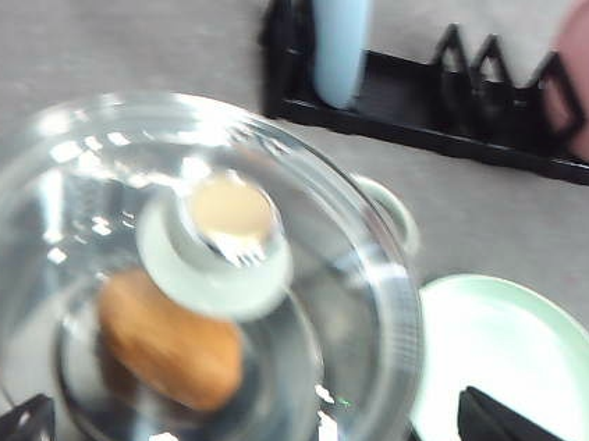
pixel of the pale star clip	pale star clip not visible
